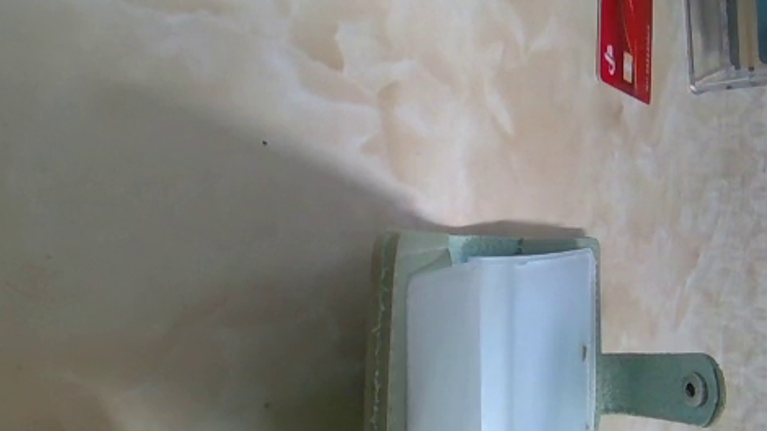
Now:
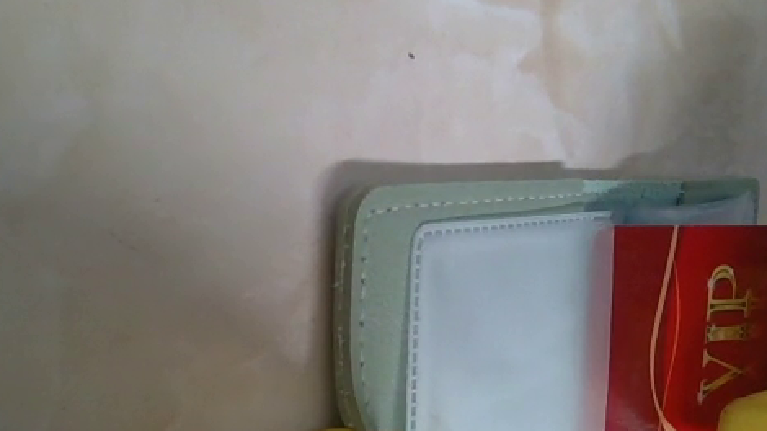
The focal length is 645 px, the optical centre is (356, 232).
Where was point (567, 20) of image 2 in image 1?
[403, 112]
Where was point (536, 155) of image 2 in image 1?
[383, 221]
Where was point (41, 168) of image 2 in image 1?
out of view
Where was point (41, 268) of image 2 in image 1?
out of view
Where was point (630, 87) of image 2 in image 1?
[468, 164]
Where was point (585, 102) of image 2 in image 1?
[426, 177]
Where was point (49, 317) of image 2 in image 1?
out of view
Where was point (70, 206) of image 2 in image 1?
out of view
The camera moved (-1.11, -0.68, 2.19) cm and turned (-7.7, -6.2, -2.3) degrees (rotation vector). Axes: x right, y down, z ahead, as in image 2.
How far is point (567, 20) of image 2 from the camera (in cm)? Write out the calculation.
Same point in image 1: (403, 112)
Lens distortion: small
With the camera's turn undone = (403, 112) rotated by (7.7, 6.2, 2.3) degrees = (484, 20)
Parallax in x = 484 - 567 = -83 px
Pixels from centre = 484 - 356 = 128 px
Depth = (focal length * move right - pixels from centre * move ahead) / parallax = (645 * (-1.11) - 128 * 2.19) / (-83) = (-715.95 - 280.32) / (-83) = -996.27 / (-83) = 12.0 cm
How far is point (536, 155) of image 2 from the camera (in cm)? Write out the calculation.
Same point in image 1: (383, 221)
Lens distortion: small
With the camera's turn undone = (383, 221) rotated by (7.7, 6.2, 2.3) degrees = (457, 135)
Parallax in x = 457 - 536 = -79 px
Pixels from centre = 457 - 356 = 101 px
Depth = (focal length * move right - pixels from centre * move ahead) / parallax = (645 * (-1.11) - 101 * 2.19) / (-79) = (-715.95 - 221.19) / (-79) = -937.14 / (-79) = 11.9 cm
